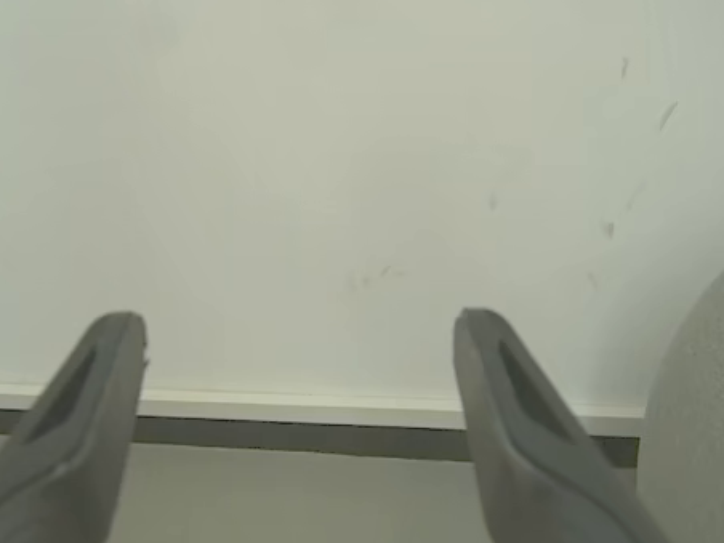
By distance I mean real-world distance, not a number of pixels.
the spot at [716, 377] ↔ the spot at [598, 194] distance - 211 millimeters
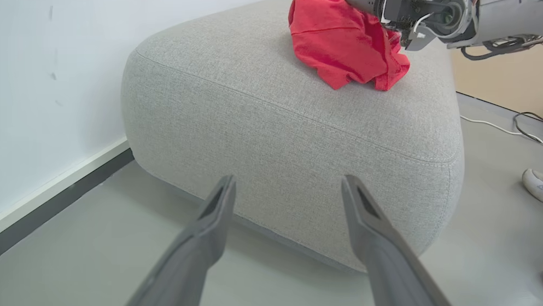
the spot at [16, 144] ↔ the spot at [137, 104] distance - 206 millimeters
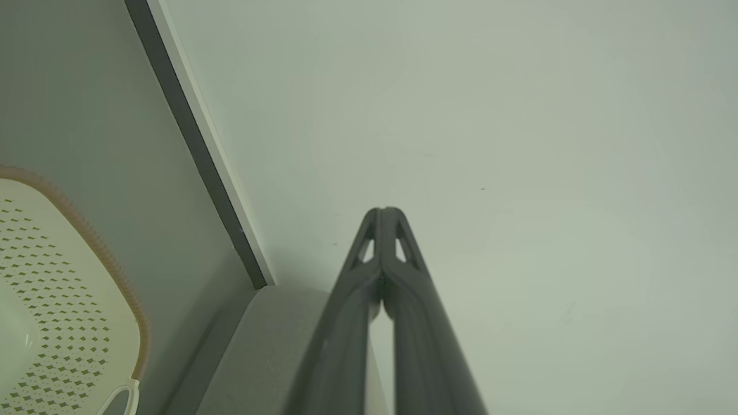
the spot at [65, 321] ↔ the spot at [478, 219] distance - 611 millimeters
